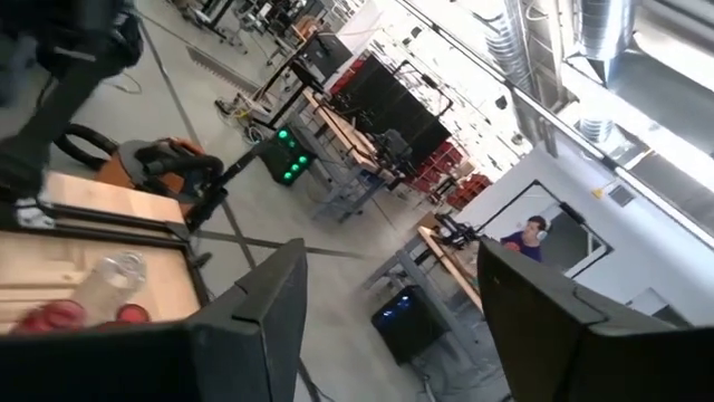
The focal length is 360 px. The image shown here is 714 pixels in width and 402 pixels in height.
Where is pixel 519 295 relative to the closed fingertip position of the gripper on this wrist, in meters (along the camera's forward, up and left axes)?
(-0.031, -0.002, -0.025)

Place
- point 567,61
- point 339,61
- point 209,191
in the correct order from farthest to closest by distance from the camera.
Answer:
point 339,61 → point 567,61 → point 209,191

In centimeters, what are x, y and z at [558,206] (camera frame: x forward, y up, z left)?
(346.1, -7.1, -194.3)

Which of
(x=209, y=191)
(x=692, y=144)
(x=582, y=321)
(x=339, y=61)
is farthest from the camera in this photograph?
(x=339, y=61)

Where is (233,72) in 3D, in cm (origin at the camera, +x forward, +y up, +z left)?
(487.5, 170.3, 164.1)

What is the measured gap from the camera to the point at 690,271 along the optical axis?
3.044 meters

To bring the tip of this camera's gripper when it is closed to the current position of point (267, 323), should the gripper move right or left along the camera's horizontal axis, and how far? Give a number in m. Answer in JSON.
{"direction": "left", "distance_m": 0.027}

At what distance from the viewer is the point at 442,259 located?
3.069m

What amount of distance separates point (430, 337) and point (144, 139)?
2582mm

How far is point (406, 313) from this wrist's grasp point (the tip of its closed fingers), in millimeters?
3042

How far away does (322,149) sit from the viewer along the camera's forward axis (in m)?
3.825

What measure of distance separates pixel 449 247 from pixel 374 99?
192.8 cm

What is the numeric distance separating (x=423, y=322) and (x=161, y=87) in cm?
306.2

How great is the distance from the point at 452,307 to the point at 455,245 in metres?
0.579

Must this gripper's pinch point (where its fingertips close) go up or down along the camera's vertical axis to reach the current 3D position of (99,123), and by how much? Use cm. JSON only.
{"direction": "up", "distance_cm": 49.9}

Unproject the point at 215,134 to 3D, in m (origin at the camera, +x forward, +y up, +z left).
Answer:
(3.365, 0.594, 1.297)

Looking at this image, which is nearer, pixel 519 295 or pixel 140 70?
pixel 519 295

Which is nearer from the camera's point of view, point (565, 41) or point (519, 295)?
point (519, 295)

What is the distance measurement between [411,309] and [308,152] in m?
1.771

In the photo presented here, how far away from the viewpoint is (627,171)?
3108 mm

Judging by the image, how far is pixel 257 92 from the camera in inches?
187.37

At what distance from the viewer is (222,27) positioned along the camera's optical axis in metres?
5.325

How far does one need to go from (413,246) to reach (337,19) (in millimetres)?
3064

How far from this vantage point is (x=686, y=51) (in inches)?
88.23

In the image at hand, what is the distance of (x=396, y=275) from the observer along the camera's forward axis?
344.4 cm

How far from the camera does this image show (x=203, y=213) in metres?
1.814

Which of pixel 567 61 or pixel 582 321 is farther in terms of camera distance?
pixel 567 61
